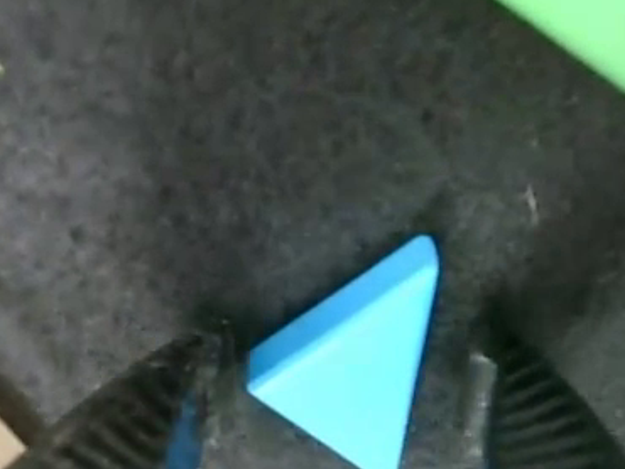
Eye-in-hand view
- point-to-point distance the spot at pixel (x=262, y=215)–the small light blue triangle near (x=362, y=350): 25 mm
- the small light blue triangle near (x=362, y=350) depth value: 110 mm
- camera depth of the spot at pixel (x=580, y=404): 104 mm
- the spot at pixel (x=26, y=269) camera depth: 106 mm
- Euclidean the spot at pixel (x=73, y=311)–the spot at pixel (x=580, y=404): 72 mm
